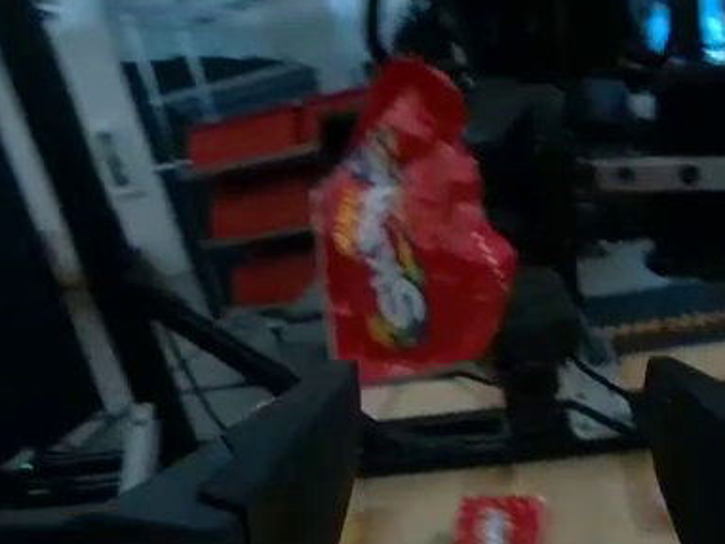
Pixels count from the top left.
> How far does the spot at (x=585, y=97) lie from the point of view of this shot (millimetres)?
210
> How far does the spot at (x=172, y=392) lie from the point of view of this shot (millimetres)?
618
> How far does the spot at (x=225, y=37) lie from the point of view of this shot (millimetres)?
3351
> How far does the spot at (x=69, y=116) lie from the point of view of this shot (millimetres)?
570
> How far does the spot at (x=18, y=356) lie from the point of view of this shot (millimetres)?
2935
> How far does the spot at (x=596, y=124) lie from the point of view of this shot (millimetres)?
200
